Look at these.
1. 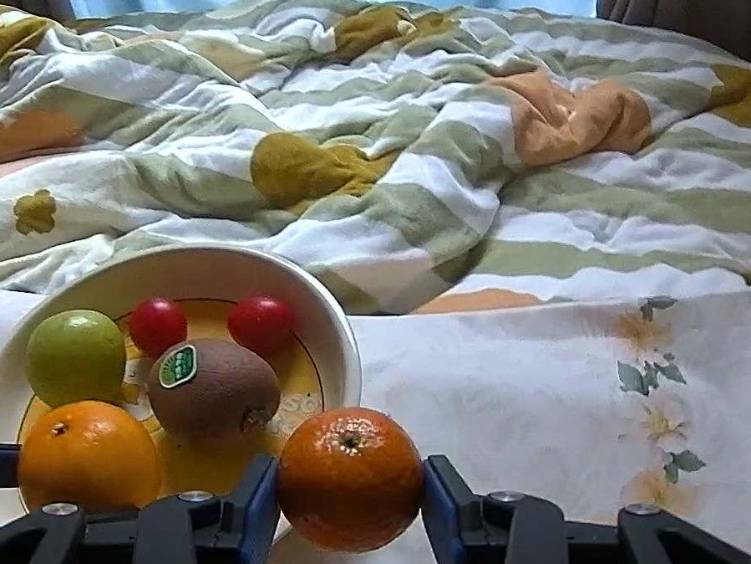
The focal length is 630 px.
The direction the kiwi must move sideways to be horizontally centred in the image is right.
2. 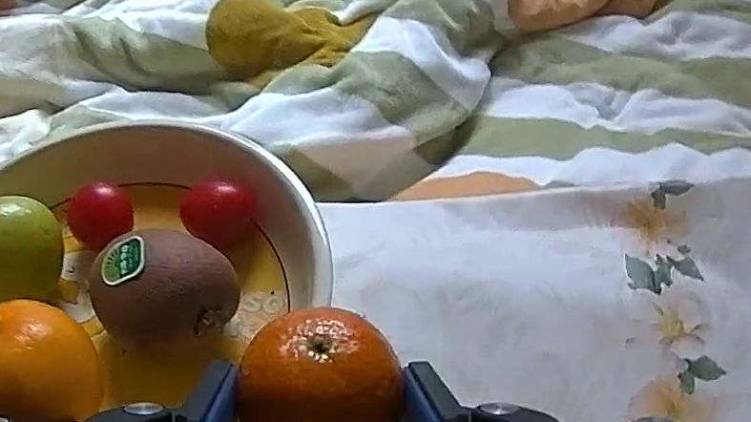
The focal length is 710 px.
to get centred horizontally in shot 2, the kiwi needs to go right.
